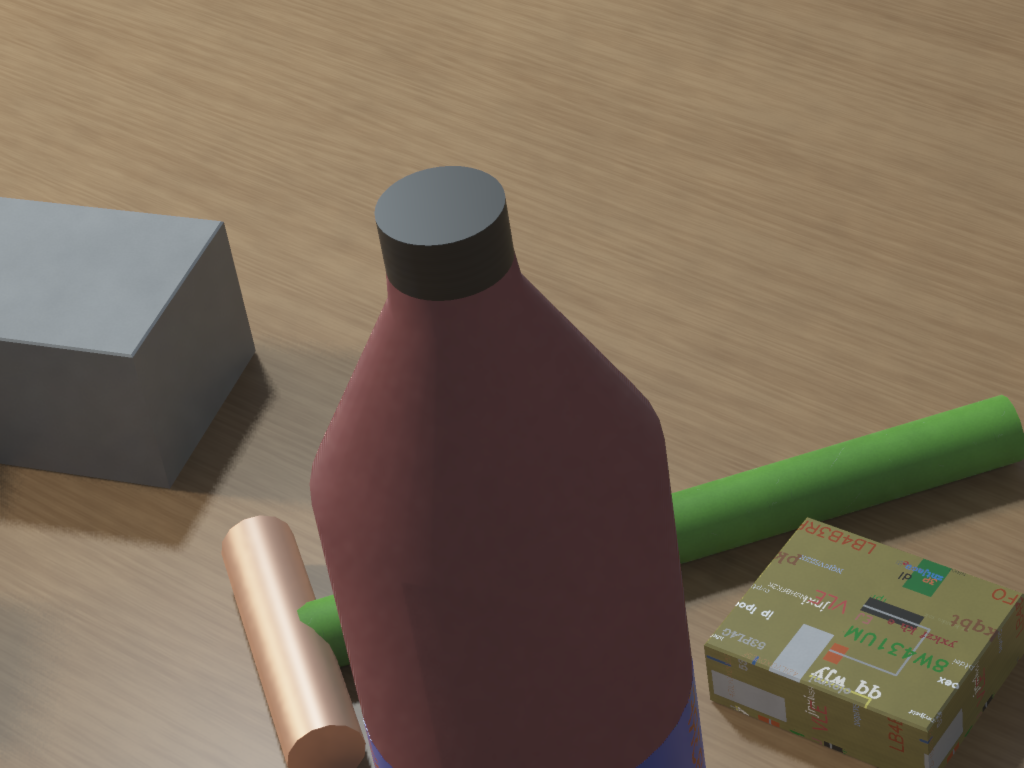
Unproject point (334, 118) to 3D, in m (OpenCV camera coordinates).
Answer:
(-0.080, -0.119, 1.201)

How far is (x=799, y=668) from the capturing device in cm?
87.0

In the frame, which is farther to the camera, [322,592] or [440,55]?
[440,55]

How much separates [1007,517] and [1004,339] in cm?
9.9

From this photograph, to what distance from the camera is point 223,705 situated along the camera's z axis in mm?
930

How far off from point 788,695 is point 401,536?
0.282 m

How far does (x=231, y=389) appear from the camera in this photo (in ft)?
3.483

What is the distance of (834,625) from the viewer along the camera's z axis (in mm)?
883

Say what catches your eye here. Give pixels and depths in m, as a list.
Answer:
- bottle (499, 516): 0.620 m

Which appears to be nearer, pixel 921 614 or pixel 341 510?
pixel 341 510

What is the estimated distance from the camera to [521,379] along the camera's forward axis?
616mm

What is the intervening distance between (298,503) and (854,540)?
21.8cm

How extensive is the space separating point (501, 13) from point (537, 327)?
0.650 meters

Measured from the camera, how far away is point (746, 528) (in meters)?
0.942

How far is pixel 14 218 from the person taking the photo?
1.056 meters

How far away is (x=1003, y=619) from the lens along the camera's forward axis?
2.871 feet

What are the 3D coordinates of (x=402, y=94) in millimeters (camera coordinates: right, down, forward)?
(-49, -131, 1209)

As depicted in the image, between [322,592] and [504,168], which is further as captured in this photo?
[504,168]
